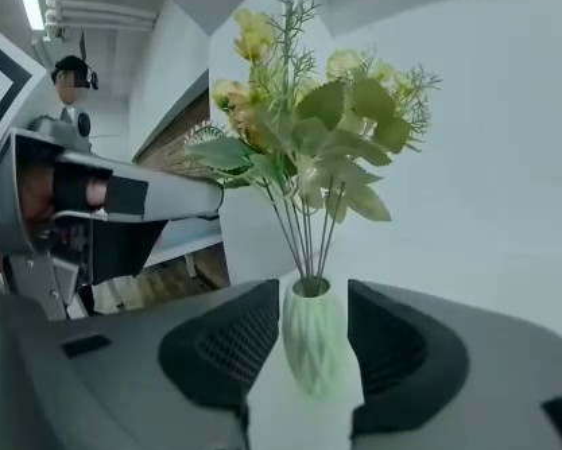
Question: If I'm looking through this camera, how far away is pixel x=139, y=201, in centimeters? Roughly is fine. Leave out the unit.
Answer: 10

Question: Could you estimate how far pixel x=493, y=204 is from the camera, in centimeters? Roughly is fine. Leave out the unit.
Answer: 26

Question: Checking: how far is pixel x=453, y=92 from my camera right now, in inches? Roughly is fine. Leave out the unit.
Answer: 10

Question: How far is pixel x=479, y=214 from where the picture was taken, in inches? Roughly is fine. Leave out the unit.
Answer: 11

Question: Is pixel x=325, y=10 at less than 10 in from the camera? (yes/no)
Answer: No.

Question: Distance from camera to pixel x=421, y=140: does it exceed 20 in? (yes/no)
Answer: No.

